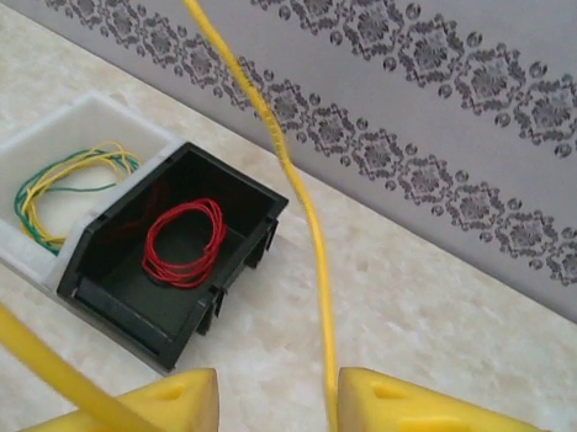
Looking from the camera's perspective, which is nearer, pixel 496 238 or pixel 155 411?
pixel 155 411

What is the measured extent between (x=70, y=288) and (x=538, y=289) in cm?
49.0

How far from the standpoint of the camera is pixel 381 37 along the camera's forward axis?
0.46 m

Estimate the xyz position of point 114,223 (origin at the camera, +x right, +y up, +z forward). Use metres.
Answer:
(-0.150, -0.006, 0.412)

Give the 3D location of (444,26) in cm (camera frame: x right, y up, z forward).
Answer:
(13.8, 16.8, 42.8)

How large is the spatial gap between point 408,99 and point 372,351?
0.25m

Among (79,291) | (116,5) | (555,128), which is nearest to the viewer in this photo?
(79,291)

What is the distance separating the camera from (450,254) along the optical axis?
578mm

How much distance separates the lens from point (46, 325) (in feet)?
1.36

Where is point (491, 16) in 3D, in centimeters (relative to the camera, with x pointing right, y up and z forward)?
(17.0, 16.7, 40.5)

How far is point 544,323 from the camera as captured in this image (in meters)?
0.54

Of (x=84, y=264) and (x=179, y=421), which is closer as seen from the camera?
(x=179, y=421)

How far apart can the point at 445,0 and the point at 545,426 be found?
0.40 metres

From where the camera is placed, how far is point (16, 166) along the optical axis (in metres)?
0.45

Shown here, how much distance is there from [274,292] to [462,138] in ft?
0.80

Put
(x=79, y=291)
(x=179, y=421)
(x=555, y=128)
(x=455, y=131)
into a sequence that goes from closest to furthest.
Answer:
(x=179, y=421) → (x=79, y=291) → (x=555, y=128) → (x=455, y=131)

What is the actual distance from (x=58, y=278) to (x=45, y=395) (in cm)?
9.3

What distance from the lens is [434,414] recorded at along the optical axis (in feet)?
0.24

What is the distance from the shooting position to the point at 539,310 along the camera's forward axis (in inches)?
21.67

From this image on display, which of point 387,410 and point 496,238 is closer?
point 387,410

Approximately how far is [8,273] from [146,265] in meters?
0.12

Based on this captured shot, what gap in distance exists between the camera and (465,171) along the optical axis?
508mm

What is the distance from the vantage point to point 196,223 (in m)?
0.51
